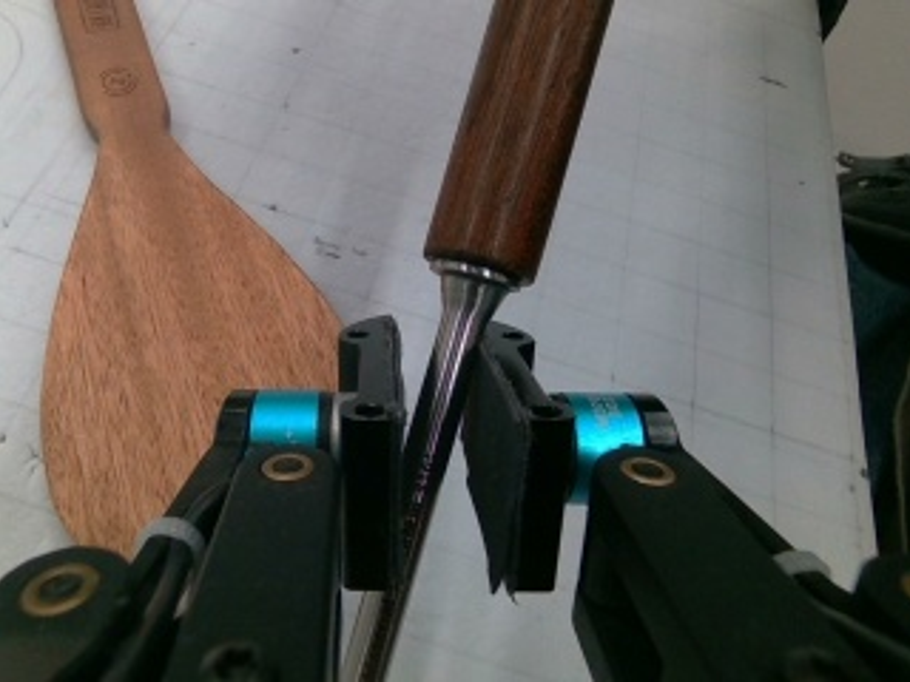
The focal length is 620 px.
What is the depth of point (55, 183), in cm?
17.7
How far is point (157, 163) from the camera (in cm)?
17.5
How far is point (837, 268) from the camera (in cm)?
20.3
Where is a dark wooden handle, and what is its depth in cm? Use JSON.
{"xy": [530, 83], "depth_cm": 8.4}
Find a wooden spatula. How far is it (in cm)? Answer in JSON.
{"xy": [194, 319], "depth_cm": 15.5}
